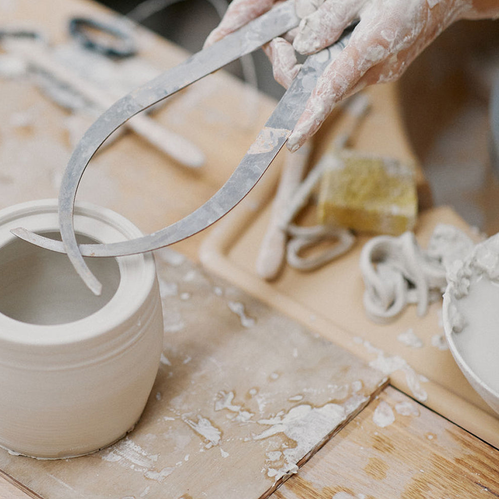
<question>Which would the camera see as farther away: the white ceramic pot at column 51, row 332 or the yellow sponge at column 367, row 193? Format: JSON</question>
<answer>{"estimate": "yellow sponge"}</answer>
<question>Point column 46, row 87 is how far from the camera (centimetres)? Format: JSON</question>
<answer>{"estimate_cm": 89.0}</answer>
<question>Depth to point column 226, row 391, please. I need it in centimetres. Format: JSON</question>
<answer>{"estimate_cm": 67.9}</answer>
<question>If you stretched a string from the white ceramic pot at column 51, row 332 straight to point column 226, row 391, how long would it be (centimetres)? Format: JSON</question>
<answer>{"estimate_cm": 13.9}</answer>
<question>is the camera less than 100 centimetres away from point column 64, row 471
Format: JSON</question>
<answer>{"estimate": true}</answer>
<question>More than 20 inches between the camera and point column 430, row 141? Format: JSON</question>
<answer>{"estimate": true}</answer>
